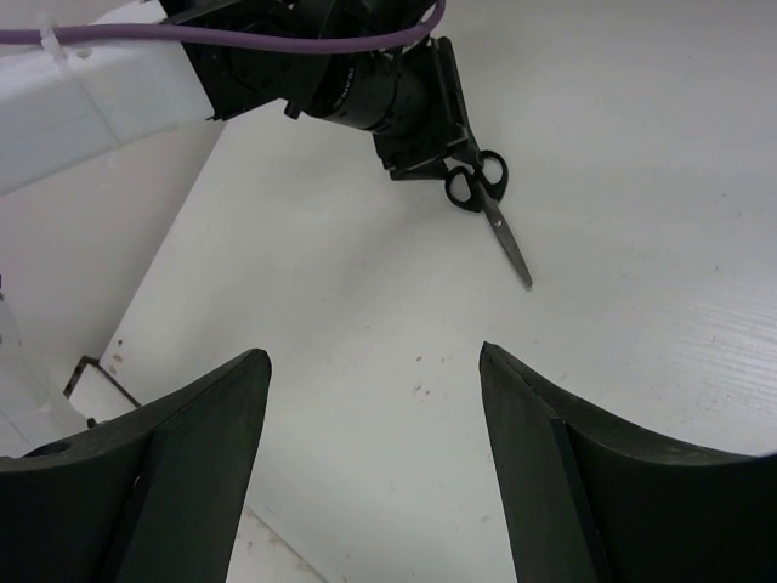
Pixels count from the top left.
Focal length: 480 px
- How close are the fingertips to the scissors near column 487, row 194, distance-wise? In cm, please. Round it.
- 34 cm.
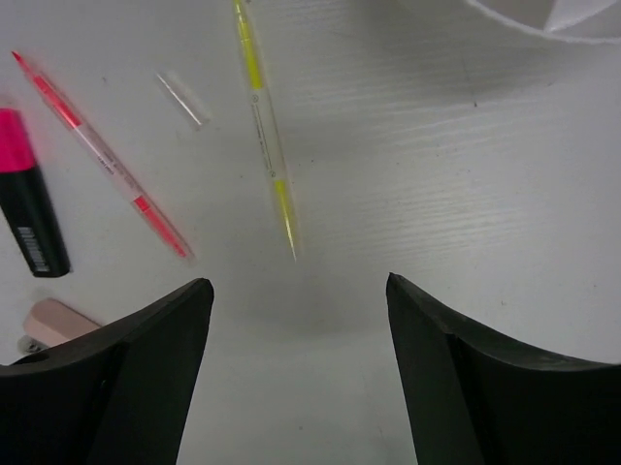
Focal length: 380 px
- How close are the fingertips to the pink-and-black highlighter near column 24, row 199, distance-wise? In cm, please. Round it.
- 18 cm.
